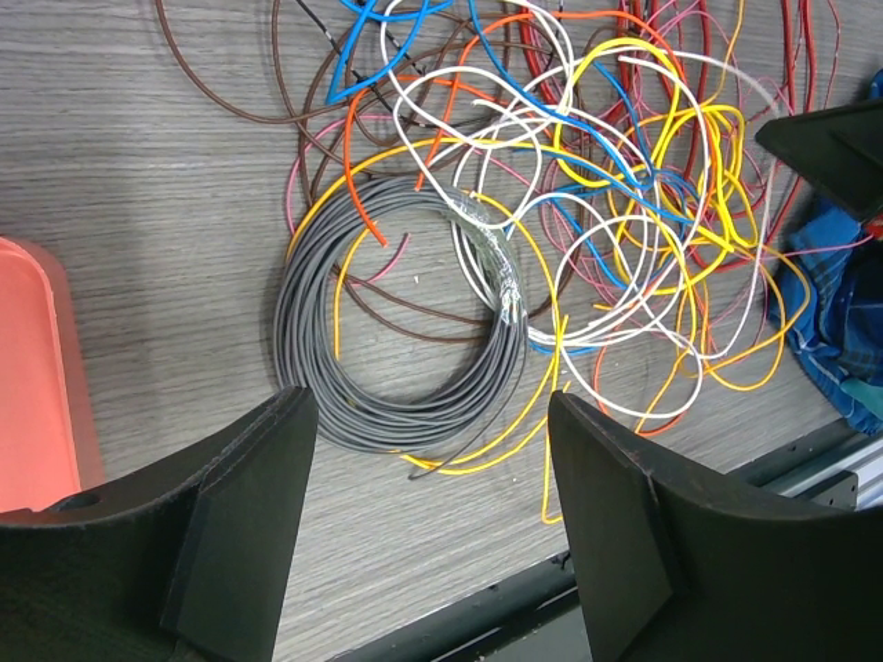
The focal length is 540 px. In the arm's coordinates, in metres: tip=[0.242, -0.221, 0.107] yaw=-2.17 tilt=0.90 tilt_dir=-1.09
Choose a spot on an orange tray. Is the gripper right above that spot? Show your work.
Orange tray: pixel (50, 455)
Going straight down, the gripper lands at: (327, 358)
Error right in the image ≈ -0.095 m
Error up in the image ≈ -0.027 m
Image right, in the arm's axes = (cos(yaw), sin(yaw)) = (cos(-2.17), sin(-2.17)) = (-0.564, -0.826)
Image up, in the arm's axes = (-sin(yaw), cos(yaw)) = (0.826, -0.564)
Move = error right × image right + error up × image up = -0.095 × (-0.564, -0.826) + (-0.027) × (0.826, -0.564) = (0.031, 0.094) m
Goal = tip + move = (0.242, -0.221) + (0.031, 0.094) = (0.273, -0.127) m
Length of the move = √(0.031² + 0.094²) = 0.099 m
Lined up (within 0.02 m)? 0.099 ≥ 0.02, so no
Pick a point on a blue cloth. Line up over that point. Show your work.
Blue cloth: pixel (835, 338)
Going straight down, the gripper lands at: (327, 358)
Error right in the image ≈ 0.398 m
Error up in the image ≈ -0.016 m, ignoring height (the point only appears above the landing spot because of the viewpoint)
Image right, in the arm's axes = (cos(yaw), sin(yaw)) = (cos(-2.17), sin(-2.17)) = (-0.564, -0.826)
Image up, in the arm's axes = (-sin(yaw), cos(yaw)) = (0.826, -0.564)
Move = error right × image right + error up × image up = 0.398 × (-0.564, -0.826) + (-0.016) × (0.826, -0.564) = (-0.238, -0.320) m
Goal = tip + move = (0.242, -0.221) + (-0.238, -0.320) = (0.004, -0.541) m
Length of the move = √((-0.238)² + (-0.320)²) = 0.399 m
Lined up before the move (within 0.02 m)? 0.399 ≥ 0.02, so no
